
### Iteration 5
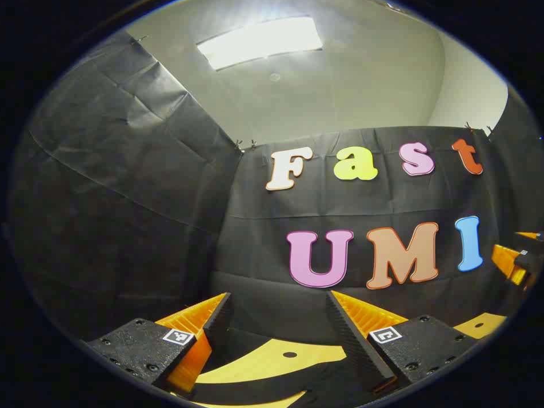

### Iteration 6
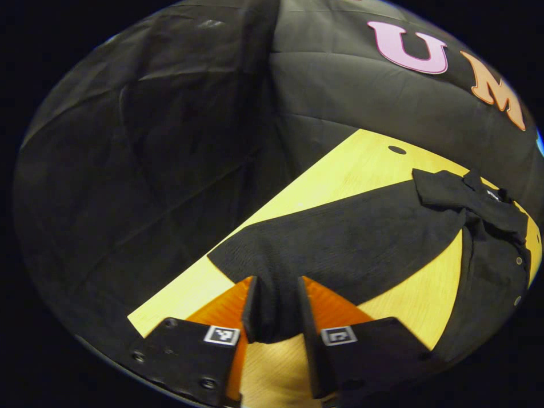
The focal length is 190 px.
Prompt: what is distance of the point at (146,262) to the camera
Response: 0.35m.

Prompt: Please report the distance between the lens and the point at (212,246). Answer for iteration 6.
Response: 0.55m.

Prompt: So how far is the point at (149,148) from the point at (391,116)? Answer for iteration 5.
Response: 2.41m.

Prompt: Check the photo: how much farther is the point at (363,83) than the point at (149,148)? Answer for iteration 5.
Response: 0.83m.

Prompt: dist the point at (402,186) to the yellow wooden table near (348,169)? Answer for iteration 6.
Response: 0.09m.

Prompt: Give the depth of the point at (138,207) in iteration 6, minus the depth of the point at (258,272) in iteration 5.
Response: -0.47m.

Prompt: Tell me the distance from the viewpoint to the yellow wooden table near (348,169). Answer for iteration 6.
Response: 0.28m.

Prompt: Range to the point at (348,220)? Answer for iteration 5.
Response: 0.75m.

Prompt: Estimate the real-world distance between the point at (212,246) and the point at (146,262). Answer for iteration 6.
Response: 0.23m.

